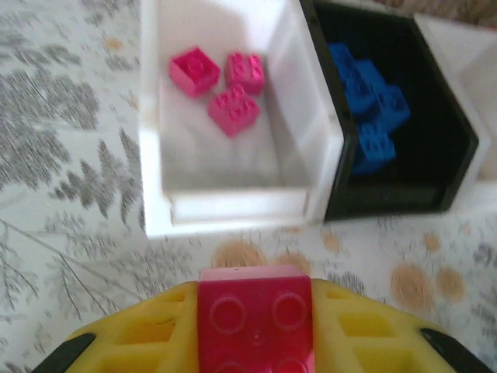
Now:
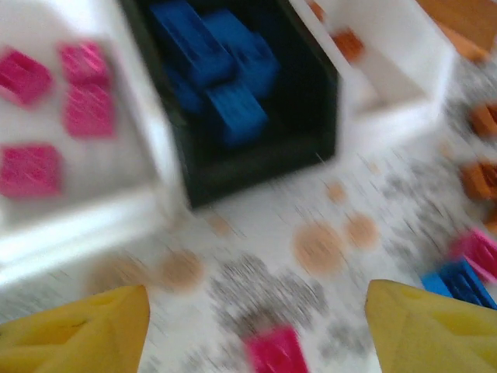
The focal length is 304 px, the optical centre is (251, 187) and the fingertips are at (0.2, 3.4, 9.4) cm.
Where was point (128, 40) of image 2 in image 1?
[309, 63]
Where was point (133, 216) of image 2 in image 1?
[274, 211]
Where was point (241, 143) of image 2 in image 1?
[363, 175]
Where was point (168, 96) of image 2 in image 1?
[347, 117]
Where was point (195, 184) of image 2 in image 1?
[337, 199]
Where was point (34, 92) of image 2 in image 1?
[204, 86]
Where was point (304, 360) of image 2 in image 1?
out of view
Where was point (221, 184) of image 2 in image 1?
[355, 205]
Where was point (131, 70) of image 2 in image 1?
[313, 87]
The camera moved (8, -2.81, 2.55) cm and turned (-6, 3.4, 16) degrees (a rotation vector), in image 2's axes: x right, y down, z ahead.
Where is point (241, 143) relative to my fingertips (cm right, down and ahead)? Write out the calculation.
Same point in image 1: (363, 175)
Lens distortion: small
Without the rotation = (363, 175) rotated by (6, -3.4, -16) degrees = (333, 116)
Disparity in x = 333 - 241 = 92 px
Pixels from centre = 333 - 251 = 82 px
Depth = (focal length * move right - pixels from centre * move ahead) / disparity = (304 * 8 - 82 * 2.55) / 92 = (2432 - 209.1) / 92 = 2222.9 / 92 = 24.2 cm
Right of the camera = (x - centre x) * depth / focal length = (241 - 251) * 24.2 / 304 = -0.8 cm
Down from the camera = (y - centre y) * depth / focal length = (143 - 187) * 24.2 / 304 = -3.5 cm
From the fingertips = (right, down, depth) - fingertips = (-0.8, -3.5, 24.2) - (0.2, 3.4, 9.4) = (-1.0, -6.9, 14.8) cm
Between the fingers? no
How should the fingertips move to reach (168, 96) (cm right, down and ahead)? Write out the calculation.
Same point in image 1: (347, 117)
Lens distortion: small
Without the rotation = (347, 117) rotated by (6, -3.4, -16) degrees = (303, 62)
Disparity in x = 303 - 168 = 135 px
Pixels from centre = 303 - 251 = 52 px
Depth = (focal length * move right - pixels from centre * move ahead) / disparity = (304 * 8 - 52 * 2.55) / 135 = (2432 - 132.6) / 135 = 2299.4 / 135 = 17.0 cm
Right of the camera = (x - centre x) * depth / focal length = (168 - 251) * 17.0 / 304 = -4.6 cm
Down from the camera = (y - centre y) * depth / focal length = (96 - 187) * 17.0 / 304 = -5.1 cm
From the fingertips = (right, down, depth) - fingertips = (-4.6, -5.1, 17.0) - (0.2, 3.4, 9.4) = (-4.8, -8.5, 7.6) cm
Between the fingers? no
